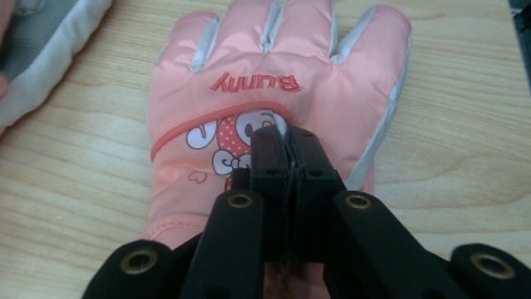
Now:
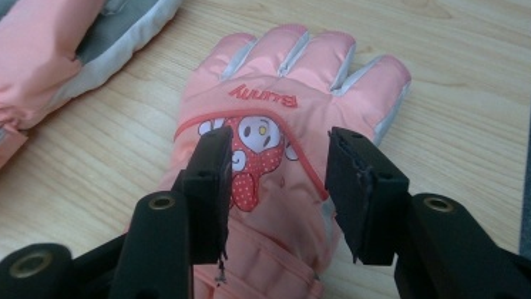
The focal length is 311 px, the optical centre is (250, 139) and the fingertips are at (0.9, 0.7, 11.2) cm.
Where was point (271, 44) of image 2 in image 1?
[241, 17]
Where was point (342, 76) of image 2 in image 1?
[335, 39]
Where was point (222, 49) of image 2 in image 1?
[182, 33]
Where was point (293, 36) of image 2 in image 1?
[264, 3]
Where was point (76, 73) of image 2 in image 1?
[3, 93]
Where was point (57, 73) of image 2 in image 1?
out of view
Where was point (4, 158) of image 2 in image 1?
out of view
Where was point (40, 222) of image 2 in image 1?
[4, 295]
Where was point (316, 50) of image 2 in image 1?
[297, 13]
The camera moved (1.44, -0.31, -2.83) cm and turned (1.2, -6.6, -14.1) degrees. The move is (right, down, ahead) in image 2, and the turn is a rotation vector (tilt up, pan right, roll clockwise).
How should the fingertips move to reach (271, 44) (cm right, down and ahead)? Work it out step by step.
Same point in image 1: (241, 17)
Lens distortion: small
Corrected for the turn = (241, 17) rotated by (-1.2, 6.6, 14.1) degrees = (306, 29)
Shift in x = 306 - 271 = 35 px
Pixels from centre = 306 - 250 = 56 px
Depth = (focal length * move right - pixels from centre * move ahead) / shift = (311 * 1.44 - 56 * (-2.83)) / 35 = (447.84 - (-158.48)) / 35 = 606.32 / 35 = 17.3 cm
Right of the camera = (x - centre x) * depth / focal length = (271 - 250) * 17.3 / 311 = 1.2 cm
Down from the camera = (y - centre y) * depth / focal length = (44 - 139) * 17.3 / 311 = -5.3 cm
Offset = (right, down, depth) - fingertips = (1.2, -5.3, 17.3) - (0.9, 0.7, 11.2) = (0.3, -6.0, 6.1) cm
Between the fingers? no
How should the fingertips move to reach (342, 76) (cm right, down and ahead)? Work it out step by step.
Same point in image 1: (335, 39)
Lens distortion: small
Corrected for the turn = (335, 39) rotated by (-1.2, 6.6, 14.1) degrees = (396, 71)
Shift in x = 396 - 342 = 54 px
Pixels from centre = 396 - 250 = 146 px
Depth = (focal length * move right - pixels from centre * move ahead) / shift = (311 * 1.44 - 146 * (-2.83)) / 54 = (447.84 - (-413.18)) / 54 = 861.02 / 54 = 15.9 cm
Right of the camera = (x - centre x) * depth / focal length = (342 - 250) * 15.9 / 311 = 4.7 cm
Down from the camera = (y - centre y) * depth / focal length = (76 - 139) * 15.9 / 311 = -3.2 cm
Offset = (right, down, depth) - fingertips = (4.7, -3.2, 15.9) - (0.9, 0.7, 11.2) = (3.8, -3.9, 4.7) cm
Between the fingers? no
